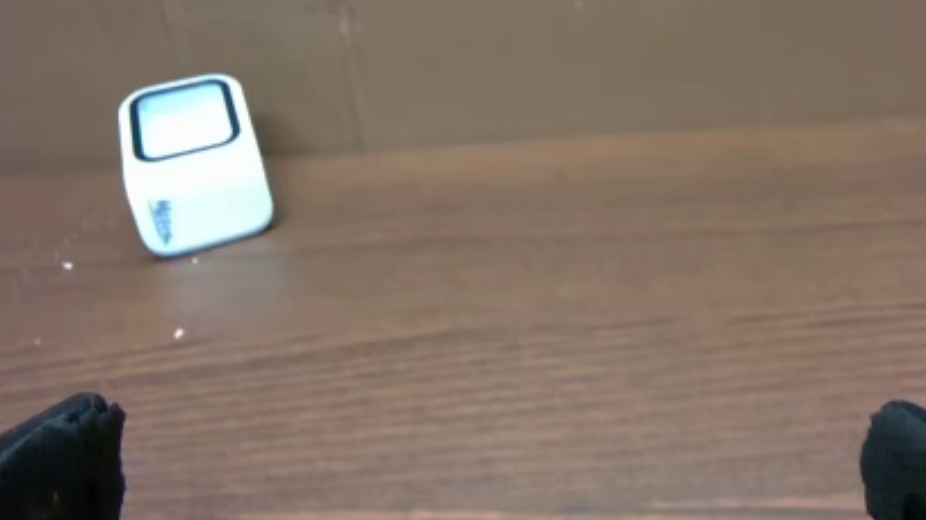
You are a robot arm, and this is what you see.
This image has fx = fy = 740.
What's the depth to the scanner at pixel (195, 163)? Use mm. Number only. 501
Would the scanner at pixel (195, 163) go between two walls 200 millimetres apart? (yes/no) yes
